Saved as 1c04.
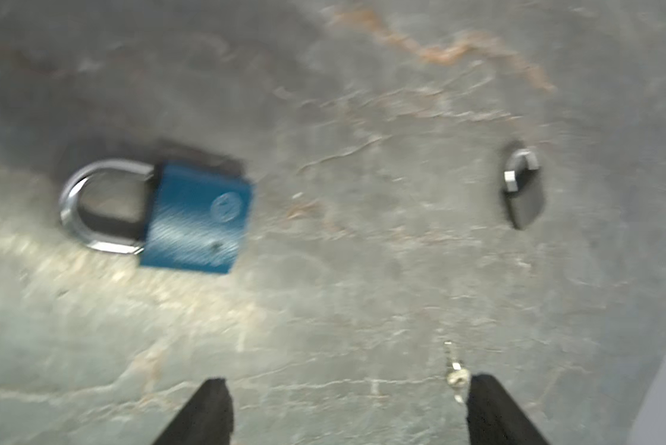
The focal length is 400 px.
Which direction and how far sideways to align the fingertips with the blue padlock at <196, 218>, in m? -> 0.052 m to the left.
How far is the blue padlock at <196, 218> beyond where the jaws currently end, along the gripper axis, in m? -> Approx. 0.066 m.
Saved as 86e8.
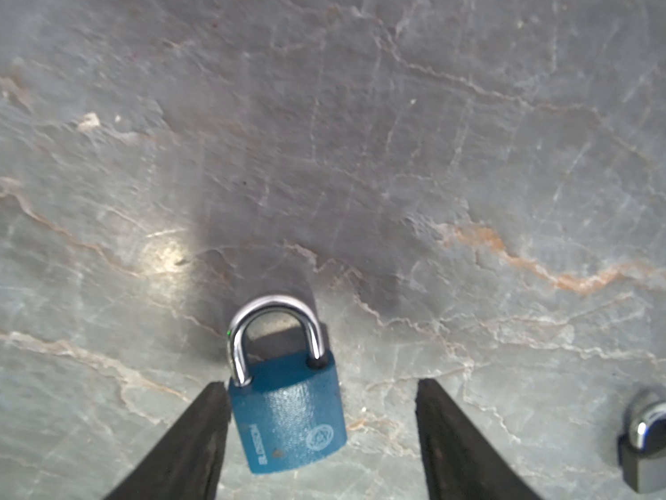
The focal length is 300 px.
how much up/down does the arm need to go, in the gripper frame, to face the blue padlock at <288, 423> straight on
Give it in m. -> 0.013 m down.
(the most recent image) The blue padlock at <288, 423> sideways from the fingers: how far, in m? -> 0.009 m to the left.
